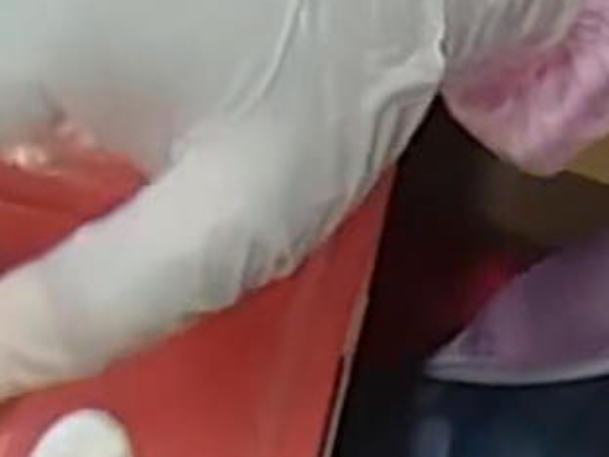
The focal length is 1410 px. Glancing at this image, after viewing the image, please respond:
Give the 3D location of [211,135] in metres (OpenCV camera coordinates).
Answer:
(-0.014, -0.014, 0.217)

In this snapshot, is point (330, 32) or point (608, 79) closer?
point (330, 32)

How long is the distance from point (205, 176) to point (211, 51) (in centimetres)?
1.9

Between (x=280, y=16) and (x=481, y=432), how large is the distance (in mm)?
225

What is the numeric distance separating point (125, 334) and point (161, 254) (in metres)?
0.01

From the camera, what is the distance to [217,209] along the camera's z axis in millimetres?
216

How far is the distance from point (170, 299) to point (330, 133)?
3.6 centimetres

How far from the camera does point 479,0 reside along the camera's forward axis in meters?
0.24

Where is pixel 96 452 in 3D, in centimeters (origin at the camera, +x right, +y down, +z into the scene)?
(-2.5, 2.7, 17.2)

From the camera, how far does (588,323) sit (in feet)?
1.25

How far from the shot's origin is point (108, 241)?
0.22 meters

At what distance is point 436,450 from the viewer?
1.406ft

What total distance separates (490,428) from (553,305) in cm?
4.2

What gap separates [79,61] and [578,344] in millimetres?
209

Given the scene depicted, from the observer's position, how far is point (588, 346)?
37.5 centimetres

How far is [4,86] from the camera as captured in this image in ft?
0.68

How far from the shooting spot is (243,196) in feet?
0.71

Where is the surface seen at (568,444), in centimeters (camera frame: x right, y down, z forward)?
(7.1, 5.8, 39.4)

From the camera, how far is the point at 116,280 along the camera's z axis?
0.21 meters
